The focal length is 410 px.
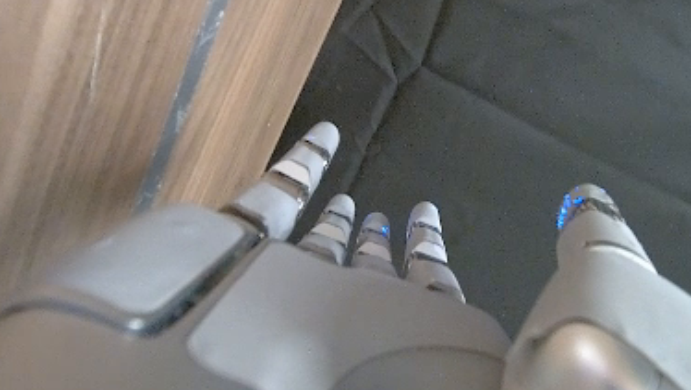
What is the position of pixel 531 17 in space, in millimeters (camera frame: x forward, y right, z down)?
(407, 200, -176)

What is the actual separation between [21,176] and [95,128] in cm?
3.0

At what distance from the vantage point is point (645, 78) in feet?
1.326

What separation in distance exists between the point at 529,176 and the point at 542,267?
121 millimetres

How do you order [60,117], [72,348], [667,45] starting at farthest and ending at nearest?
[667,45] > [60,117] > [72,348]

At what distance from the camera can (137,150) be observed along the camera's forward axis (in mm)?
212

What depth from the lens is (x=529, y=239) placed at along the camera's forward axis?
1.648ft

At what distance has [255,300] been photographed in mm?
68

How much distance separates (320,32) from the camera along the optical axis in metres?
0.409

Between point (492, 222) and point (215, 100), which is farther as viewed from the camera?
point (492, 222)

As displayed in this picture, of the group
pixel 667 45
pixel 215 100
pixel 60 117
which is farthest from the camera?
pixel 667 45

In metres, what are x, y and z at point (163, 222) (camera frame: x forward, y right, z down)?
(0.079, -0.031, 0.004)

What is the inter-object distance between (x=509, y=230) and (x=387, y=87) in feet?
0.747

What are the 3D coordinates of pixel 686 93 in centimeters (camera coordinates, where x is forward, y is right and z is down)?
(40.0, 38.0, -10.4)

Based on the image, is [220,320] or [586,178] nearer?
[220,320]

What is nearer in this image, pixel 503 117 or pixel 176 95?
pixel 176 95

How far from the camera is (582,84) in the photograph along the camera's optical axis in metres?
0.421

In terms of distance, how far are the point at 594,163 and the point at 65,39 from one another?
1.619 feet

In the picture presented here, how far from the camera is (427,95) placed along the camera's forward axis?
0.461 metres

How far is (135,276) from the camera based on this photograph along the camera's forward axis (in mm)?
68

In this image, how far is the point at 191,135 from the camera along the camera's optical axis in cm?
25.9

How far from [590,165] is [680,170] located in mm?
107

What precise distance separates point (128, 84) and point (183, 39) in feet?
0.108
